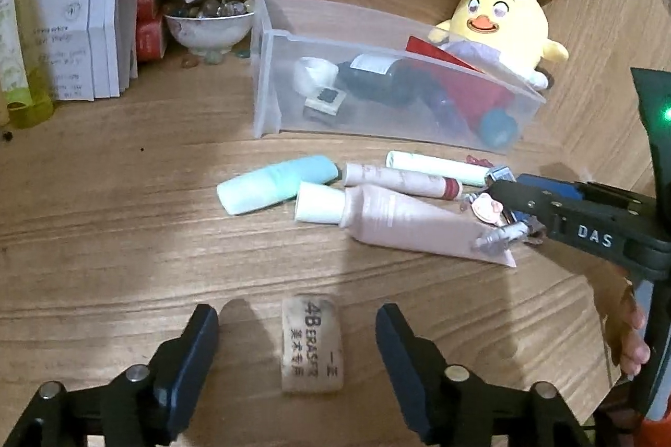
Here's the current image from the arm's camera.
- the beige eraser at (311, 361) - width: 0.023 m.
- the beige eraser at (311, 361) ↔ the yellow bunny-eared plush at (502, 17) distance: 0.445 m.
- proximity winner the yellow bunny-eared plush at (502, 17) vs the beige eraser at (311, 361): The beige eraser.
